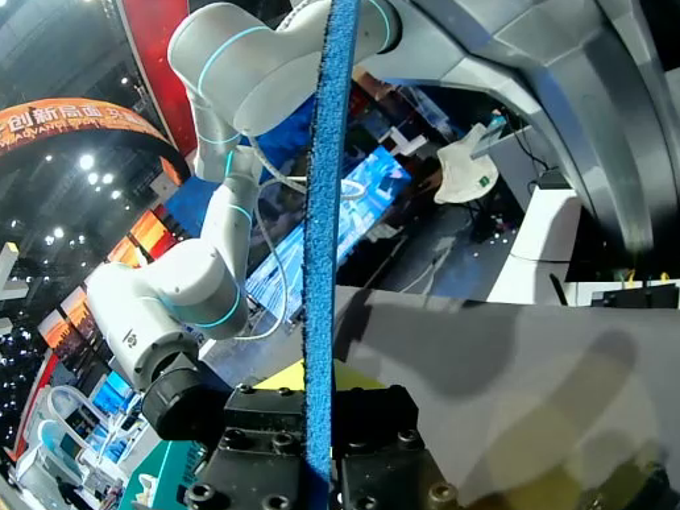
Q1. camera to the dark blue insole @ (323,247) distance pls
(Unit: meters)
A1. Roughly 0.061 m.

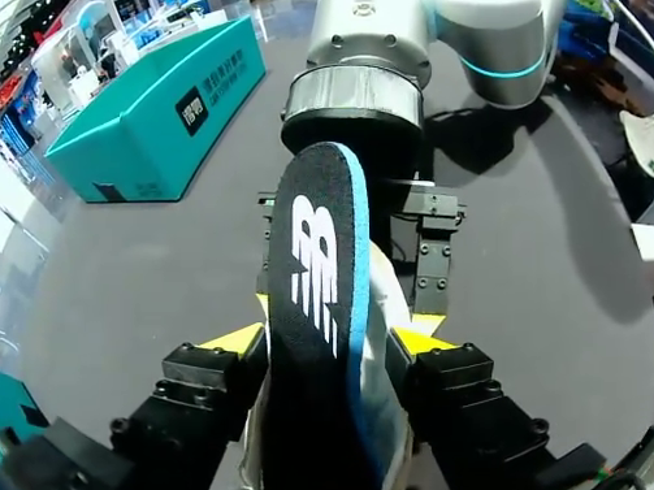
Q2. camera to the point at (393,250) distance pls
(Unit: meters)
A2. Roughly 0.243 m.

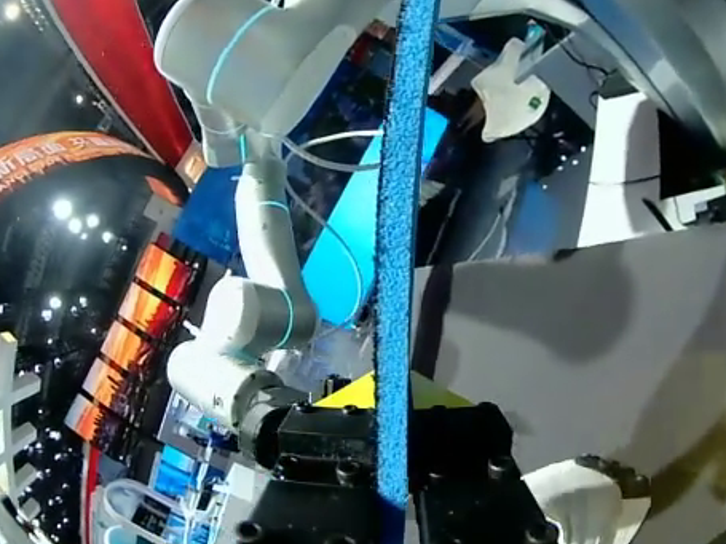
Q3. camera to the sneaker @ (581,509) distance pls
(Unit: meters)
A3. Roughly 0.144 m.

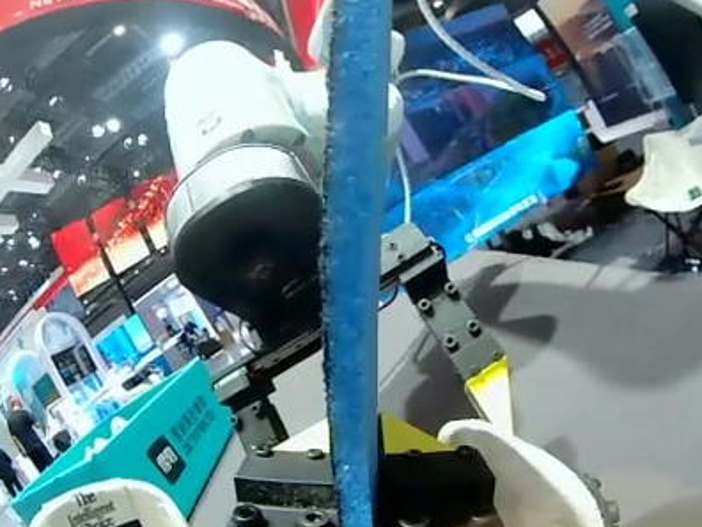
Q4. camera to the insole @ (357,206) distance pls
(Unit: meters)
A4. Roughly 0.060 m.

